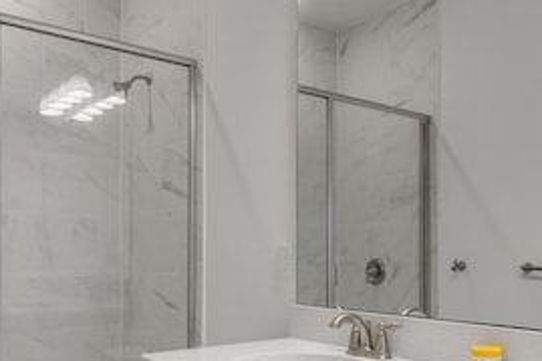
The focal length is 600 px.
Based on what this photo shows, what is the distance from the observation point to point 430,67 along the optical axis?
1.60 meters

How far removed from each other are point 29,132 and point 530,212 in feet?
6.58

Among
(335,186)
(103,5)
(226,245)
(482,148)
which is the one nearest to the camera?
(482,148)

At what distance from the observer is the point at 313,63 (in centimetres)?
198

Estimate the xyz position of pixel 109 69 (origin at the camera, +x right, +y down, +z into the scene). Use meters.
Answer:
(-0.67, -0.45, 2.67)

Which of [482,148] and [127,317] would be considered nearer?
[482,148]

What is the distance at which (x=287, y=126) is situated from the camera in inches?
81.8

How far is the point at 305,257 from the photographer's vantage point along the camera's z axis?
1.96m

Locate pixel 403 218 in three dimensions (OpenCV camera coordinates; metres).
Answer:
(0.38, 0.11, 1.65)

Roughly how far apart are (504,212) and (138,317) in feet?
5.79

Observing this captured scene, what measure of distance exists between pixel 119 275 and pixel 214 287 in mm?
522

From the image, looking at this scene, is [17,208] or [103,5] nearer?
[17,208]

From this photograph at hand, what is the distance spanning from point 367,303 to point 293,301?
0.34 meters

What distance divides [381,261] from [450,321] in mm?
304

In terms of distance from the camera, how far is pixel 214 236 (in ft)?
7.89

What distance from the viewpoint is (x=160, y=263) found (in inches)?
102

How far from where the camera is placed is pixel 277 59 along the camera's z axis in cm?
215

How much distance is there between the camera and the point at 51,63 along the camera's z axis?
255 centimetres

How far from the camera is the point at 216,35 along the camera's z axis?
98.1 inches

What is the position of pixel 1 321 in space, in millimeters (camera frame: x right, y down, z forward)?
(-984, 528, 2236)

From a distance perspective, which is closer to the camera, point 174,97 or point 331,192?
point 331,192

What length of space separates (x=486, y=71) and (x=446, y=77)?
114 mm

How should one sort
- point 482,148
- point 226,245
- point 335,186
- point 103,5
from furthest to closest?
point 103,5
point 226,245
point 335,186
point 482,148
